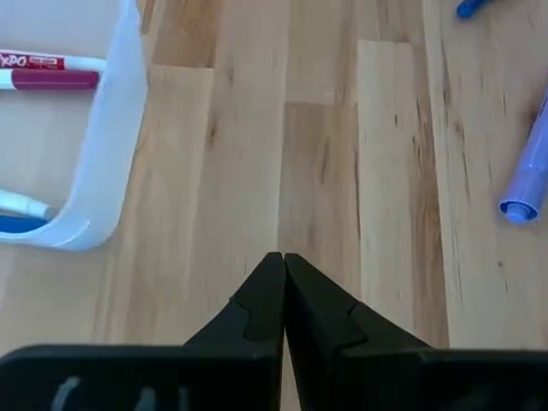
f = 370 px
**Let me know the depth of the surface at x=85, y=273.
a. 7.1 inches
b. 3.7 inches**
a

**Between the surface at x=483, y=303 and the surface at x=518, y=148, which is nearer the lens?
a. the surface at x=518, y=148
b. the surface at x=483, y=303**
b

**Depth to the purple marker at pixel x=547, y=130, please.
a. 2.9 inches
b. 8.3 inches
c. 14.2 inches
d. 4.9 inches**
b

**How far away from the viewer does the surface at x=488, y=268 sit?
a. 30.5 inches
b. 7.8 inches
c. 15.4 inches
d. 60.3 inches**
b

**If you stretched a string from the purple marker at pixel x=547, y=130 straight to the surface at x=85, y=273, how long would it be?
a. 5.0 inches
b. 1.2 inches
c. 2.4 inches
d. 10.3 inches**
d

